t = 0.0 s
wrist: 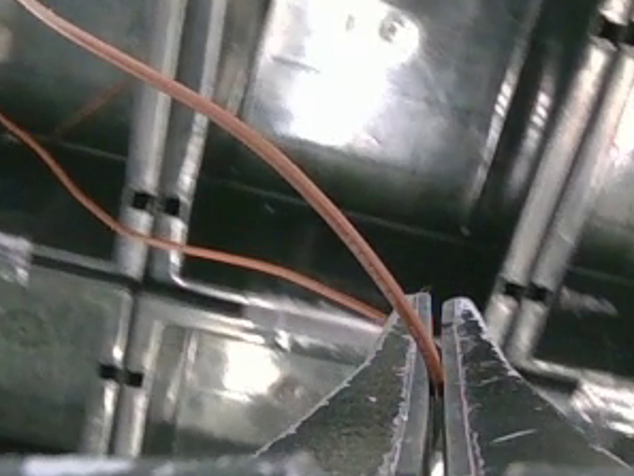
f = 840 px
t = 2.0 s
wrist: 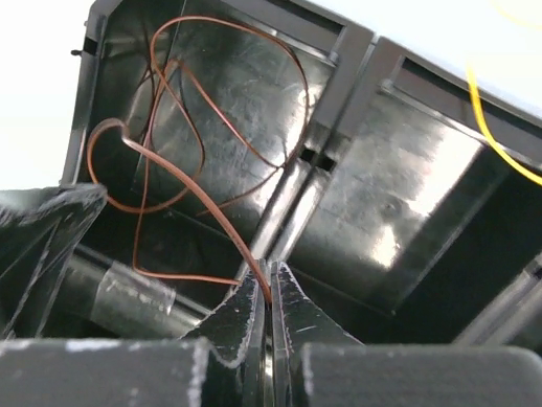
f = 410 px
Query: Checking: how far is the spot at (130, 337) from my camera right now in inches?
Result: 14.9 in
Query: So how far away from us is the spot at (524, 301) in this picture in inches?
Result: 7.8 in
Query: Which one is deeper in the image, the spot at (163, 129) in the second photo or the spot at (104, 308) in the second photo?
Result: the spot at (104, 308) in the second photo
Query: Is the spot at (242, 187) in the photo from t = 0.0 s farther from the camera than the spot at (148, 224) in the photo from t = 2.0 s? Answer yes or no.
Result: yes
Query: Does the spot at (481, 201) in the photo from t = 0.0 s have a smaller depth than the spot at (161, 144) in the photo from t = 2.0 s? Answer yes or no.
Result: no
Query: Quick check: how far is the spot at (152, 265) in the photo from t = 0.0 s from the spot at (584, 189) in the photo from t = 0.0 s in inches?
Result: 5.5 in
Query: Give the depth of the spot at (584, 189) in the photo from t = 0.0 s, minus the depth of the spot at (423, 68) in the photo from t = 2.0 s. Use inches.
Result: 1.8 in
